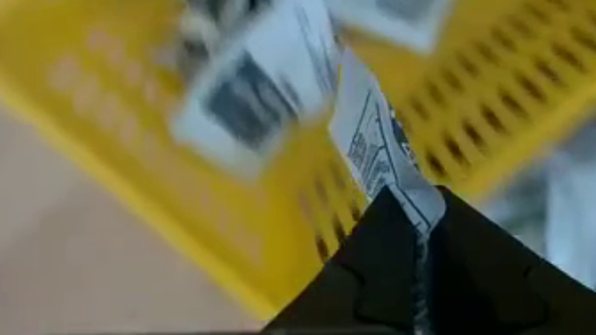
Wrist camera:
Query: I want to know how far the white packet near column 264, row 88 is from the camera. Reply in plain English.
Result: Roughly 0.166 meters from the viewpoint.
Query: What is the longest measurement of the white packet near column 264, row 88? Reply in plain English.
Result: around 0.053 meters
